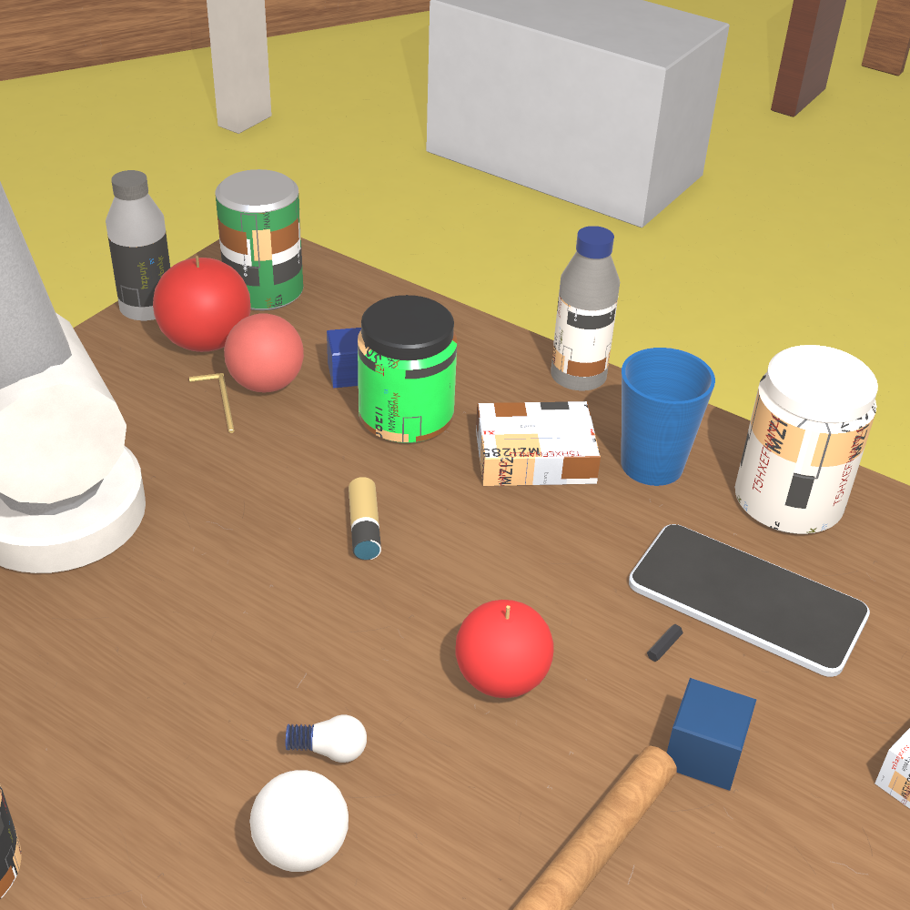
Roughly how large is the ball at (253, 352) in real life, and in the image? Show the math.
True size ≈ 6.5 cm
Edge pixels: (224, 352), (303, 352)
Size in pixels = 303 - 224 = 79 px
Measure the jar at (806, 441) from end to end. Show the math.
True size ≈ 14.3 cm
Edge pixels: (784, 531), (830, 348)
Size in pixels = sqrt((830 - 784)^2 + (531 - 348)^2) = 189 px
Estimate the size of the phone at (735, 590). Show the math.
True size ≈ 16.1 cm
Edge pixels: (646, 551), (855, 643)
Size in pixels = sqrt((855 - 646)^2 + (643 - 551)^2) = 228 px
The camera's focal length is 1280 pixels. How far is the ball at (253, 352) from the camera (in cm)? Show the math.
Depth = focal length * true size / size in pixels = 1280 * 6.5 / 79 = 105.3 cm
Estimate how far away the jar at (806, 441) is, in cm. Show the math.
Depth = focal length * true size / size in pixels = 1280 * 14.3 / 189 = 96.8 cm
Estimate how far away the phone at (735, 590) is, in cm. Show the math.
Depth = focal length * true size / size in pixels = 1280 * 16.1 / 228 = 90.4 cm
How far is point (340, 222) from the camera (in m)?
2.798
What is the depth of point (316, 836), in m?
0.720
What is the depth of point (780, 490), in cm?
95.9
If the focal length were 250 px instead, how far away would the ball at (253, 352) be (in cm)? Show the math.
Depth = focal length * true size / size in pixels = 250 * 6.5 / 79 = 20.6 cm
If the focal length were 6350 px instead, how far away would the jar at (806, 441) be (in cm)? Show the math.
Depth = focal length * true size / size in pixels = 6350 * 14.3 / 189 = 480.4 cm
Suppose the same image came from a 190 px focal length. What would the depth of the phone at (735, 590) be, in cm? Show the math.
Depth = focal length * true size / size in pixels = 190 * 16.1 / 228 = 13.4 cm
